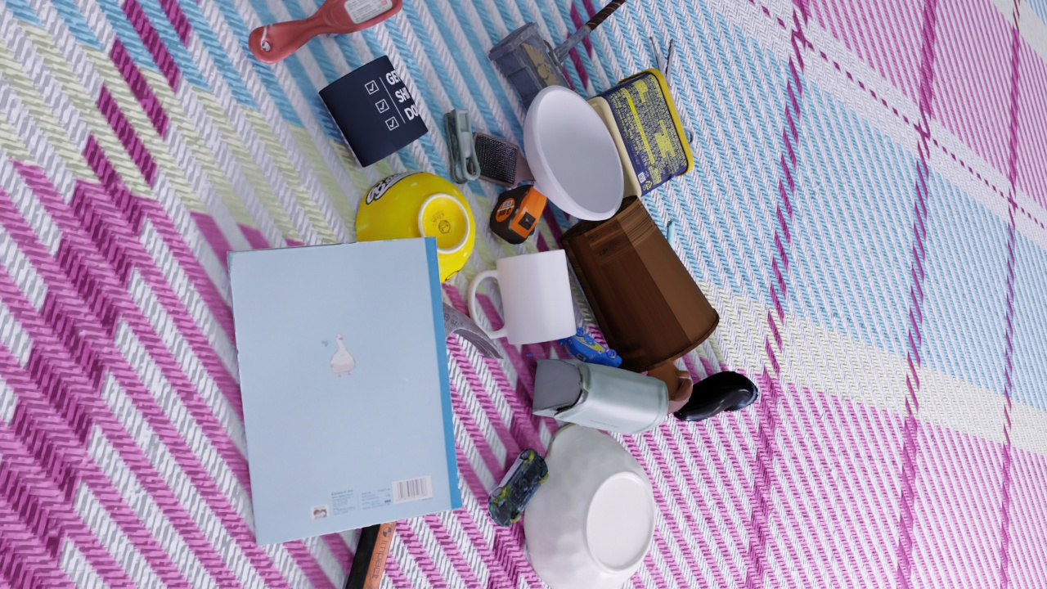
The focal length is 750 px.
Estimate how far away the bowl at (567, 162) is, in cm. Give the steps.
Opposite edges: (551, 85), (593, 221)
Real size across the view: about 15.1 cm
Size in the image = sqrt((593 - 551)^2 + (221 - 85)^2) = 142 px
Distance from the camera = focal length * real size / size in the image = 750 * 15.1 / 142 = 79.8 cm
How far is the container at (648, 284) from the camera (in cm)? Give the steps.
Opposite edges: (587, 221), (671, 362)
Real size across the view: about 18.9 cm
Size in the image = sqrt((671 - 587)^2 + (362 - 221)^2) = 164 px
Distance from the camera = focal length * real size / size in the image = 750 * 18.9 / 164 = 86.4 cm
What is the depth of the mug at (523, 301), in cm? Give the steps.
Opposite edges: (467, 306), (571, 291)
Real size across the view: about 11.1 cm
Size in the image = sqrt((571 - 467)^2 + (306 - 291)^2) = 105 px
Distance from the camera = focal length * real size / size in the image = 750 * 11.1 / 105 = 79.3 cm
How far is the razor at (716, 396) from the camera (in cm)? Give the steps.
Opposite edges: (674, 413), (758, 391)
Real size across the view: about 11.5 cm
Size in the image = sqrt((758 - 674)^2 + (413 - 391)^2) = 87 px
Distance from the camera = focal length * real size / size in the image = 750 * 11.5 / 87 = 99.1 cm
